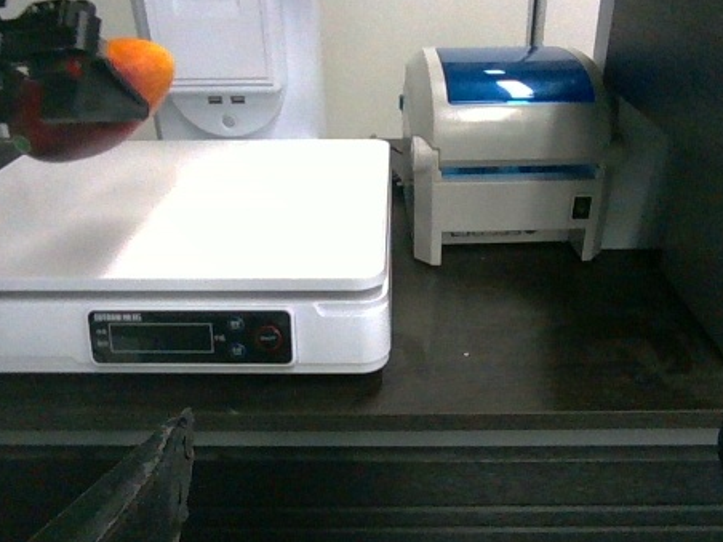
<question>How much distance separates the camera from the white terminal at (226, 19)?
A. 44.7in B. 80.3in C. 24.9in D. 144.2in</question>
<answer>C. 24.9in</answer>
<question>For this image, determine the depth of the mango at (141, 67).
A. 7.4in B. 13.7in C. 4.0in D. 2.2in</question>
<answer>B. 13.7in</answer>
<question>Please tell me the depth of the point at (109, 232) as seen from the camera.
A. 9.4in B. 18.3in</question>
<answer>B. 18.3in</answer>
<question>Range to the point at (2, 269)?
A. 16.6in B. 28.1in</question>
<answer>A. 16.6in</answer>
